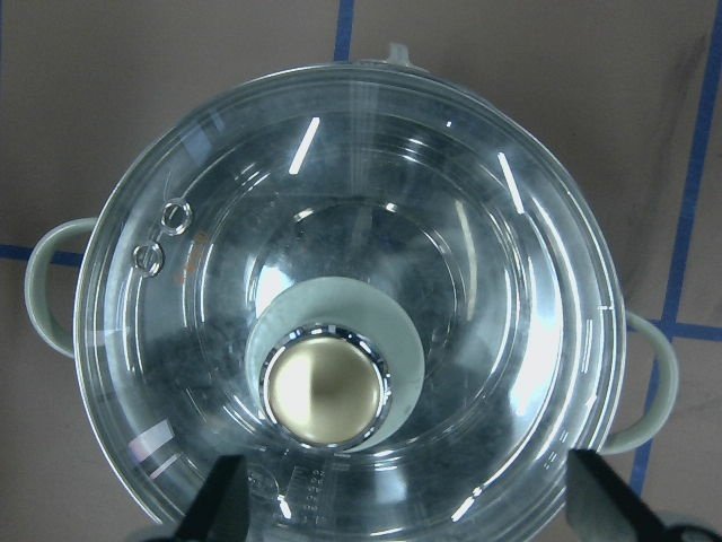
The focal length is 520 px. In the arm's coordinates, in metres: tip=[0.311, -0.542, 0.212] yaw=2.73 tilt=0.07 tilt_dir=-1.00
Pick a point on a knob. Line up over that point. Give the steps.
Knob: pixel (326, 393)
Going straight down, the gripper lands at: (401, 429)
Gap right in the picture: about -0.025 m
Gap up in the picture: about 0.019 m
Picture right, in the arm's axes = (cos(yaw), sin(yaw)) = (cos(2.73), sin(2.73)) = (-0.916, 0.400)
Picture up, in the arm's axes = (-sin(yaw), cos(yaw)) = (-0.400, -0.916)
Move = gap right * picture right + gap up * picture up = -0.025 * (-0.916, 0.400) + 0.019 * (-0.400, -0.916) = (0.015, -0.027) m
Target = tip + move = (0.311, -0.542) + (0.015, -0.027) = (0.326, -0.569) m
Distance to move = sqrt(0.015^2 + (-0.027)^2) = 0.031 m
Already lined up (within 0.02 m)? 0.031 >= 0.02, so no
